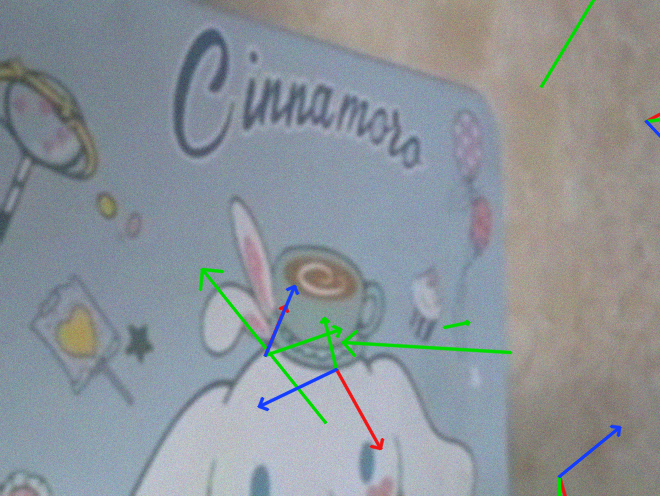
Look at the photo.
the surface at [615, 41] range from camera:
584mm.
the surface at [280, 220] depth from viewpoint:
181mm.
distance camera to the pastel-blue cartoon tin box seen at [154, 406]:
153mm.
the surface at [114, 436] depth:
146mm.
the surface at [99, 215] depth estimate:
144mm.
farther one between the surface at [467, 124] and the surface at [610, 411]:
The surface at [610, 411].
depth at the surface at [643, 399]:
591mm.
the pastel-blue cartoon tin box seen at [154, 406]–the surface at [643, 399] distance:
486mm.
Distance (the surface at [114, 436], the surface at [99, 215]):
33mm.
